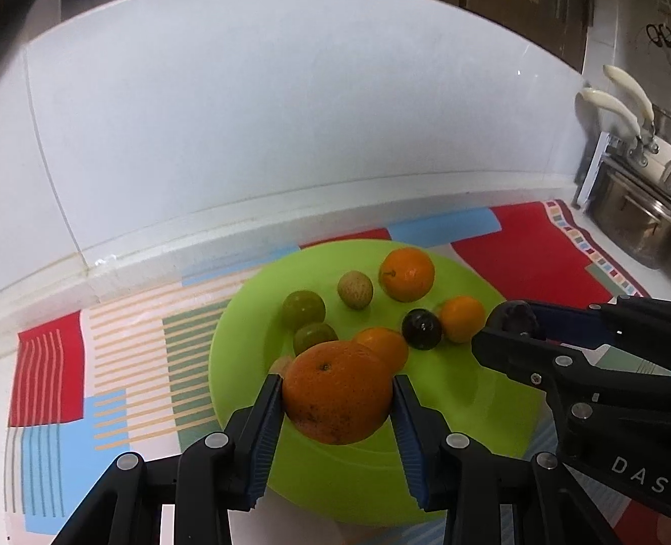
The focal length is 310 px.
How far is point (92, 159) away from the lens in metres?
0.162

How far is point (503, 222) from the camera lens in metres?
0.341

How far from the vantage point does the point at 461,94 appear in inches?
10.16

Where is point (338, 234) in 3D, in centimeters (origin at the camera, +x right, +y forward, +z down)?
(0.3, 28.5, -3.5)

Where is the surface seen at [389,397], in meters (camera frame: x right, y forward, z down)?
(0.019, 0.103, 0.044)

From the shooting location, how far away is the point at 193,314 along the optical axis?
0.220 m

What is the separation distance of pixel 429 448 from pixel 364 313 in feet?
0.517

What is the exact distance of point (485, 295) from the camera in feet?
0.748

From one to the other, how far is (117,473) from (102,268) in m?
0.214

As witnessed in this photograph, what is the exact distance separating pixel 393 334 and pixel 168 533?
0.178 meters

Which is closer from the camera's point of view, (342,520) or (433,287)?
(342,520)

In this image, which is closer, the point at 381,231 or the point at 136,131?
the point at 136,131

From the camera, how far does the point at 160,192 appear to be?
0.676ft

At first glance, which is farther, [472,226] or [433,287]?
[472,226]

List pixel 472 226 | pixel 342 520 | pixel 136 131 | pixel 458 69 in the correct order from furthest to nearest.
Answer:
pixel 472 226 → pixel 458 69 → pixel 136 131 → pixel 342 520

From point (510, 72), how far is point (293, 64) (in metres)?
0.247

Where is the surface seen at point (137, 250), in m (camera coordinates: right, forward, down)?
(-0.163, 0.219, -0.022)

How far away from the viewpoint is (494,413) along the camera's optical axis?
15.8 cm

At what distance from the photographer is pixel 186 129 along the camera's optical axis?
7.41 inches

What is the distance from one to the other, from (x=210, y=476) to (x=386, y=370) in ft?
0.234

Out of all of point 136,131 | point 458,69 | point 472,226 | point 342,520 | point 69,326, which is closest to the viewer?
point 342,520

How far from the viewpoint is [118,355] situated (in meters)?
0.188

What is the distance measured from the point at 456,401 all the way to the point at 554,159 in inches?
17.11
